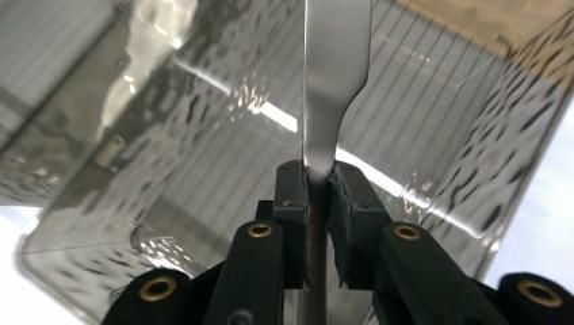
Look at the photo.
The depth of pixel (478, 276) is 11.0 centimetres.
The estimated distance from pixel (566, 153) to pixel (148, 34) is 26.0 centimetres.
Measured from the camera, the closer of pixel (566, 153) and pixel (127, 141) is pixel (127, 141).
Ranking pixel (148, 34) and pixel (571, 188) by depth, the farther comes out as pixel (571, 188).
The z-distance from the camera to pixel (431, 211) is 17.8 centimetres.
